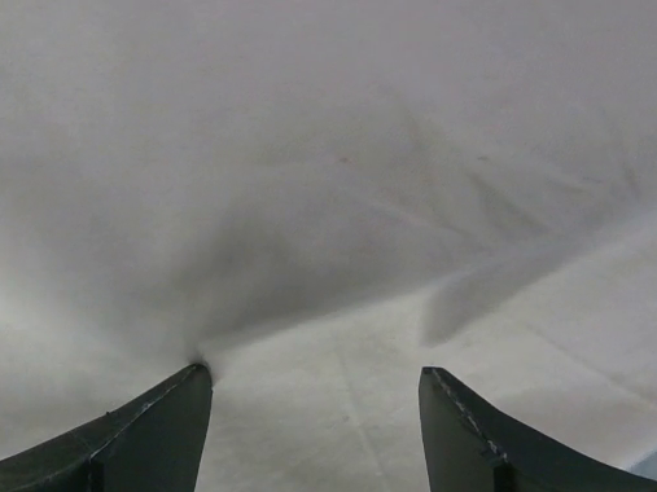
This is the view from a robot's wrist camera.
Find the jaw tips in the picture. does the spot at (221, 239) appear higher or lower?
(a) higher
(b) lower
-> (a) higher
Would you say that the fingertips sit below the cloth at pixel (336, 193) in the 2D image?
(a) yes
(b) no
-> (a) yes
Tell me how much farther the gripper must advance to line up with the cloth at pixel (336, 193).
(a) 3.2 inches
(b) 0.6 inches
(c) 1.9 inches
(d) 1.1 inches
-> (d) 1.1 inches
